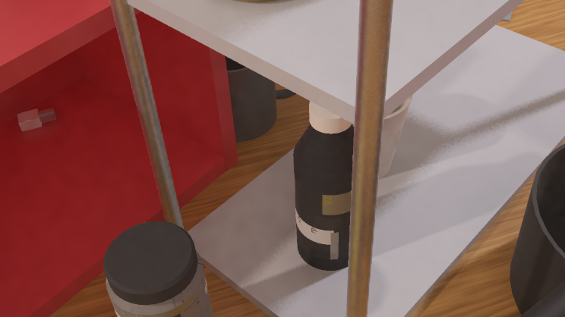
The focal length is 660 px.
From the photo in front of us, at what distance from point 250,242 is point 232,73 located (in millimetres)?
157

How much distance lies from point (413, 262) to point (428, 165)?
4.51 inches

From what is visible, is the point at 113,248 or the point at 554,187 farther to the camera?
the point at 554,187

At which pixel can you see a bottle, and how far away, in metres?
(323, 189), 0.471 metres

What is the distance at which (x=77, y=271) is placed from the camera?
54.0 centimetres

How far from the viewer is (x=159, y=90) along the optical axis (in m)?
0.637

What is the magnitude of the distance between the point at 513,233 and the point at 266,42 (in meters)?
0.327

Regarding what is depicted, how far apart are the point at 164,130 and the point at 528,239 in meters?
0.358

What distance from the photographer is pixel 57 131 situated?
26.25 inches

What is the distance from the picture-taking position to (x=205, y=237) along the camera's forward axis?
56.7 centimetres

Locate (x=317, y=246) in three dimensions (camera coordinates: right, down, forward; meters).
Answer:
(0.028, 0.069, 0.518)

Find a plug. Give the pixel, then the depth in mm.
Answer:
(35, 118), 664 mm

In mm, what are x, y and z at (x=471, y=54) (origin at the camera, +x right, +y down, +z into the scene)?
(212, -117, 741)

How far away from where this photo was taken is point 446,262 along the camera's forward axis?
21.17 inches

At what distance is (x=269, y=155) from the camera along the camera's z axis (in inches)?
25.70

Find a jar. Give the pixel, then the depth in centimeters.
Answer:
(160, 290), 39.2 centimeters

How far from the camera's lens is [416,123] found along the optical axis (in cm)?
66.1

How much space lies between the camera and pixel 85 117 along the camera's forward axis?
68.0 cm
